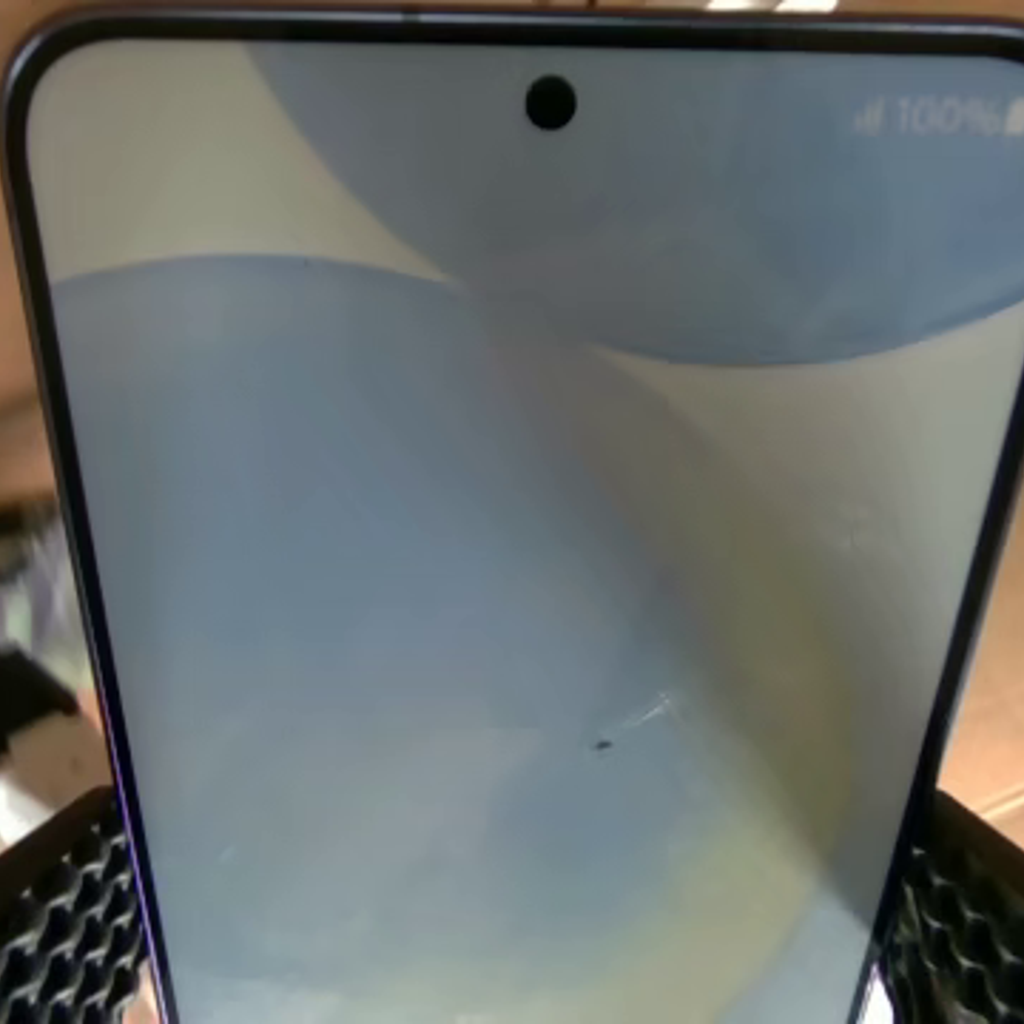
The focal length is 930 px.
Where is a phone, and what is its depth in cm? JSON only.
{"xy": [547, 308], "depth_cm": 6.6}
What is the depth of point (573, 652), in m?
0.078
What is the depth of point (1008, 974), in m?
0.064
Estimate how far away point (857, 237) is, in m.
0.064
